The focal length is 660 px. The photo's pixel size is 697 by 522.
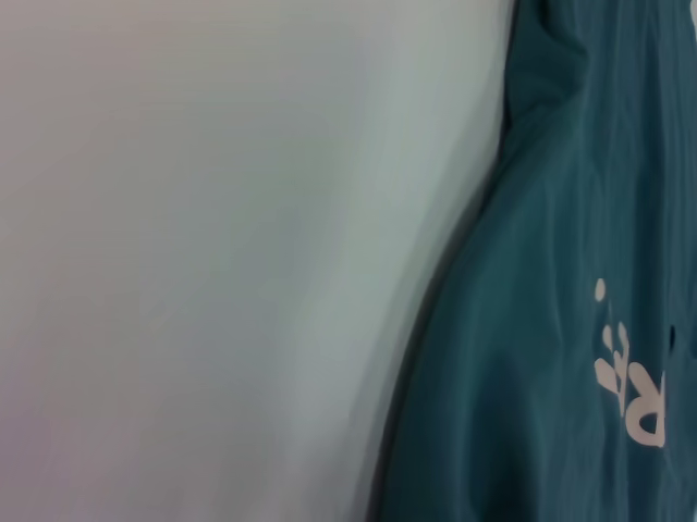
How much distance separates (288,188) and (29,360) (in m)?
0.074

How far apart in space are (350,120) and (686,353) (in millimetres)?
479

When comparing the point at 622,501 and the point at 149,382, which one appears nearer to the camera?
the point at 149,382

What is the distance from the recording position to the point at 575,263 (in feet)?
0.993

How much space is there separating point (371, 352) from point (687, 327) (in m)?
0.483

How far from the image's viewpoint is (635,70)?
487 millimetres

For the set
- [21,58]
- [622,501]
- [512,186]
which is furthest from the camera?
[622,501]

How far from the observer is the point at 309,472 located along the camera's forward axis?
0.534 feet

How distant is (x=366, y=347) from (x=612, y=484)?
25.6 centimetres

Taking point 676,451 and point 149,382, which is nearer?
point 149,382

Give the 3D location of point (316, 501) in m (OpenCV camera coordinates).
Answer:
(-0.006, 0.058, 0.164)

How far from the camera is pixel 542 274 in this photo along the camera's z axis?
26.0cm

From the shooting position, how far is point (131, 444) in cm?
12.2

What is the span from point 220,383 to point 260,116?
0.062m

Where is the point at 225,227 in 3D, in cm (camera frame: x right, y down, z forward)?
(-2.5, -0.8, 14.4)

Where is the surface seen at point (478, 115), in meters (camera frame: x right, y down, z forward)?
(0.053, -0.058, 0.259)

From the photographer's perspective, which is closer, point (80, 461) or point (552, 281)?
point (80, 461)

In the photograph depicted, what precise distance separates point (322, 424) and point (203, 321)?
4.8 cm

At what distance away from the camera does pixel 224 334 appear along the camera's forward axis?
5.59 inches

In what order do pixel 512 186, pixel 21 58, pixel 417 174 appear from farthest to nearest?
pixel 512 186, pixel 417 174, pixel 21 58

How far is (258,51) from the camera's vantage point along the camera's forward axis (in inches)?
6.17

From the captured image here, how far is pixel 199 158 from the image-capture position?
14.0cm

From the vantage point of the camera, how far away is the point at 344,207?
0.596ft
